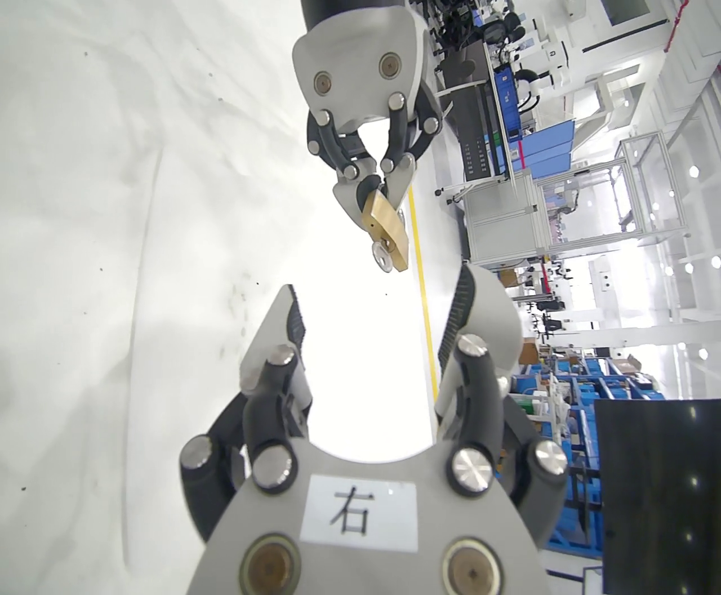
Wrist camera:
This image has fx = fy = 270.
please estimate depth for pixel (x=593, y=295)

206.3 in from the camera.

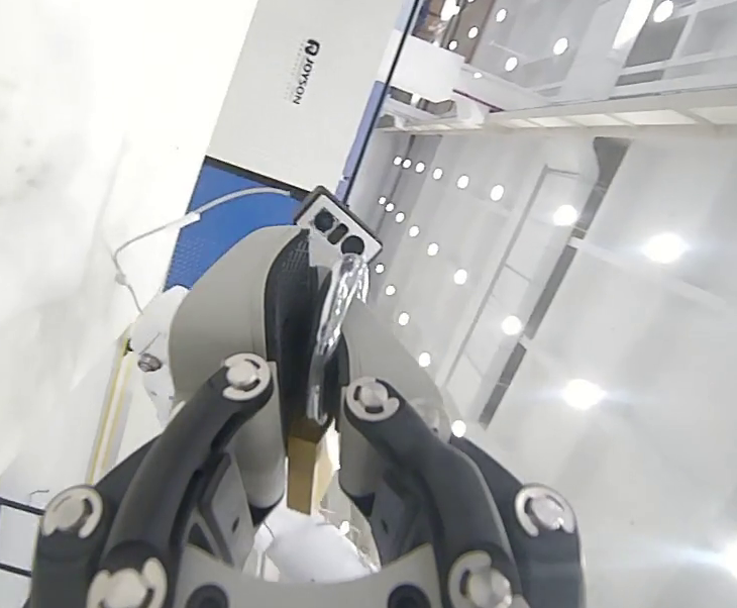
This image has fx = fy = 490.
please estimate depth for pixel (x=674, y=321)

318.6 in from the camera.

